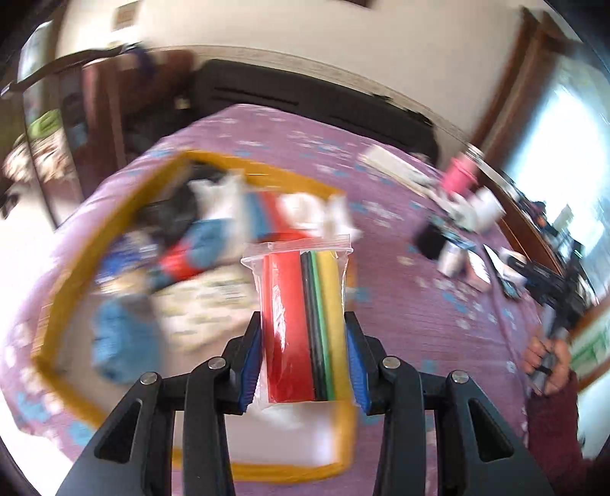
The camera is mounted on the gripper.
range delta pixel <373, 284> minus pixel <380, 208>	-12 cm
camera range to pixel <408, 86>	129 cm
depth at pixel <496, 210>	44 cm
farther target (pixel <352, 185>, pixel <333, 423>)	Pixel <352, 185>
